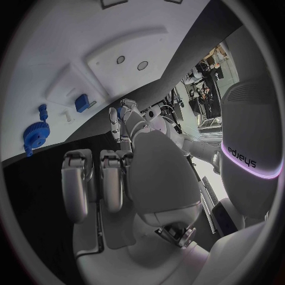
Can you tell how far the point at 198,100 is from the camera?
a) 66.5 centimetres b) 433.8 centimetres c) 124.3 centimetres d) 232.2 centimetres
d
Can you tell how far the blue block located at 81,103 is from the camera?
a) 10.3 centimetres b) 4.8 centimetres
a
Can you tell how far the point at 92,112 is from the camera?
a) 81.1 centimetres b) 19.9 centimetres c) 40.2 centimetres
b
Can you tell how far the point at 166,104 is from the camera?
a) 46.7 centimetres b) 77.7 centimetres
b
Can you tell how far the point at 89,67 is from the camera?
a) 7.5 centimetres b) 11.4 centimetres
a
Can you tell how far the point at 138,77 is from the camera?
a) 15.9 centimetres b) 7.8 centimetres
a
